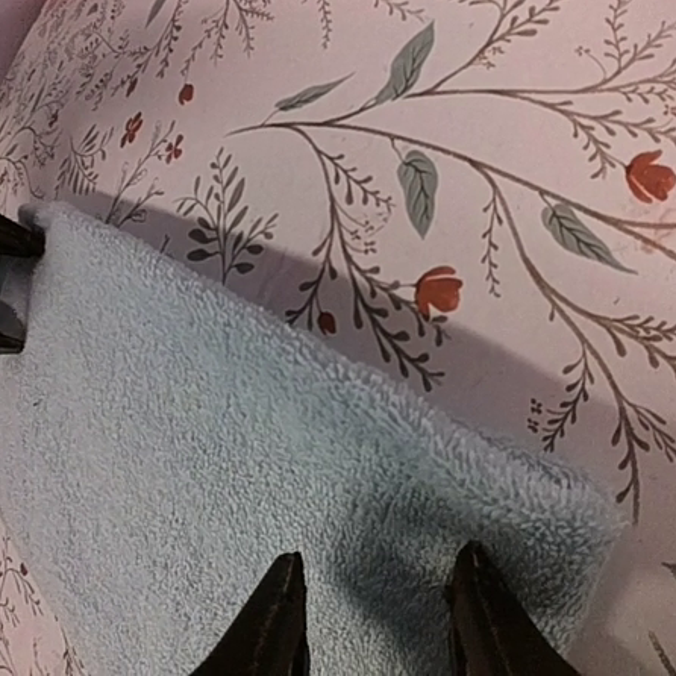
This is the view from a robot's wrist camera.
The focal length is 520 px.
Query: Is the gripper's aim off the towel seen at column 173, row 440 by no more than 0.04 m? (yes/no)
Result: no
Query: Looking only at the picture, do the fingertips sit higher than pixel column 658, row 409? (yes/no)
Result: No.
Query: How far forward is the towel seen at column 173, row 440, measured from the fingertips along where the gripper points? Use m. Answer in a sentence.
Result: Looking down the gripper's axis, the fingertips are behind the towel seen at column 173, row 440 by 0.048 m.
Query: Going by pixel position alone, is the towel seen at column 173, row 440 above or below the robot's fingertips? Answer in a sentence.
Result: In the image, the towel seen at column 173, row 440 is above the robot's fingertips.
